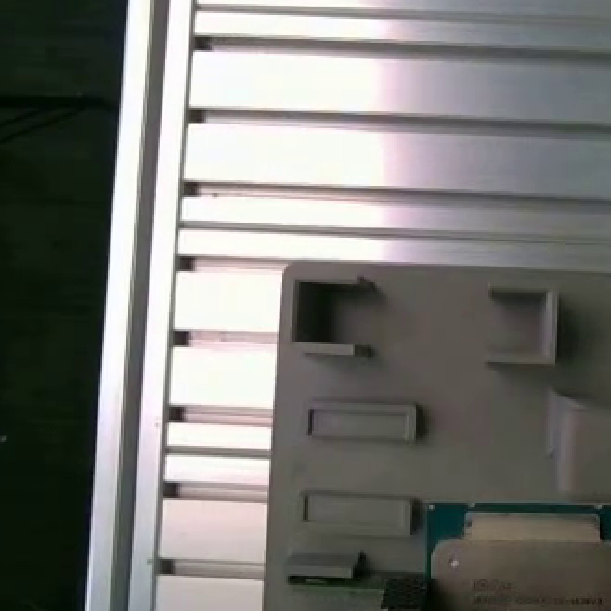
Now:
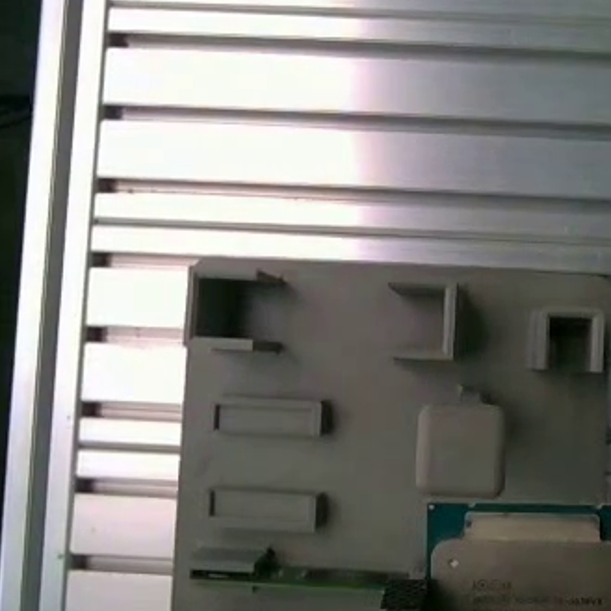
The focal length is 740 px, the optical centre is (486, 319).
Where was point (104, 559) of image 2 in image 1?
[193, 564]
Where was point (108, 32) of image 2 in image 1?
[194, 35]
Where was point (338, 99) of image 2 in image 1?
[427, 103]
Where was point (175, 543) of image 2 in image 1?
[266, 548]
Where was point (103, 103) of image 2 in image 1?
[189, 106]
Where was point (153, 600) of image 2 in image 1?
[244, 605]
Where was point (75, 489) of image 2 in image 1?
[163, 493]
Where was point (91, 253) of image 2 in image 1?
[178, 257]
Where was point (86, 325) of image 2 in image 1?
[173, 329]
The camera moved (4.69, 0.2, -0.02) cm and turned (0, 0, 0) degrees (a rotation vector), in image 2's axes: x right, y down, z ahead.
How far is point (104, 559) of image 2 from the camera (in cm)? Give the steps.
In image 1: (193, 564)
Lens distortion: small
With the camera's turn undone = (193, 564) rotated by (0, 0, 0) degrees = (193, 564)
Disparity in x = 193 - 104 = 89 px
Pixels from centre = 193 - 486 = -293 px
Depth = (focal length * move right - pixels from centre * move ahead) / disparity = (740 * 4.69 - (-293) * (-0.02)) / 89 = (3470.6 - 5.86) / 89 = 3464.74 / 89 = 38.9 cm
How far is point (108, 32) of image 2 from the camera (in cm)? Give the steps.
In image 1: (194, 35)
Lens distortion: small
With the camera's turn undone = (194, 35) rotated by (0, 0, 0) degrees = (194, 35)
Disparity in x = 194 - 108 = 86 px
Pixels from centre = 194 - 486 = -292 px
Depth = (focal length * move right - pixels from centre * move ahead) / disparity = (740 * 4.69 - (-292) * (-0.02)) / 86 = (3470.6 - 5.84) / 86 = 3464.76 / 86 = 40.3 cm
